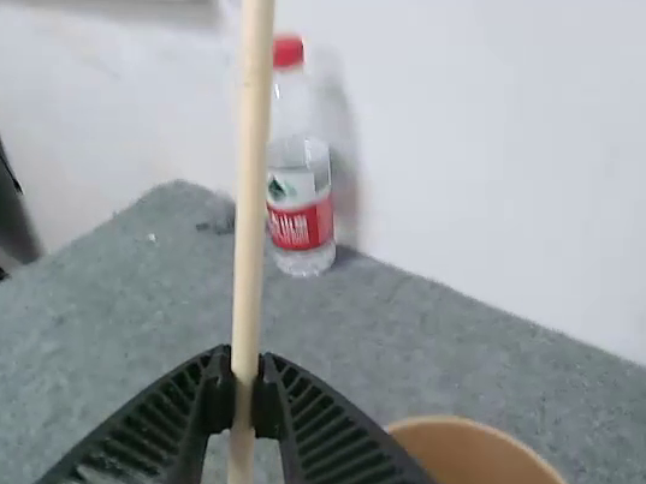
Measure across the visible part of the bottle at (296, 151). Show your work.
Physical span ≈ 23.8 cm
Edge pixels: (289, 36), (304, 275)
Apparent span = √((304 - 289)² + (275 - 36)²) = 239 px
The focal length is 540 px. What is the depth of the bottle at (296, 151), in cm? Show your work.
Distance = focal length · physical span / apparent span = 540 · 23.8 / 239 = 53.8 cm
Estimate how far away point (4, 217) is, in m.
1.525
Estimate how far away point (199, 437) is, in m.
0.106
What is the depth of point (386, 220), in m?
0.563
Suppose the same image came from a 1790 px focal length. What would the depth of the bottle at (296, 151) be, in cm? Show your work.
Distance = focal length · physical span / apparent span = 1790 · 23.8 / 239 = 178.3 cm
